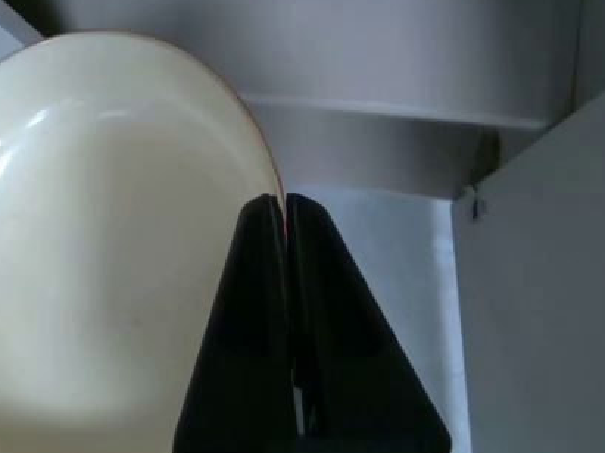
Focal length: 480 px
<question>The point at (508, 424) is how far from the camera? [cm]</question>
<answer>approx. 46.1 cm</answer>
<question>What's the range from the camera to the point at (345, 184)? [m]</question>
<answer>approx. 0.645 m</answer>
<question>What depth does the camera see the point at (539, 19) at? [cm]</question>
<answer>approx. 37.2 cm</answer>
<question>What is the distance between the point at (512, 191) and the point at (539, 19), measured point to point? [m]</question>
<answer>approx. 0.134 m</answer>
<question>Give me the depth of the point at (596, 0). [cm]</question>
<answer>approx. 33.3 cm</answer>
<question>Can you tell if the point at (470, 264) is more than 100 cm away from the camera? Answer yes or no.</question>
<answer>no</answer>
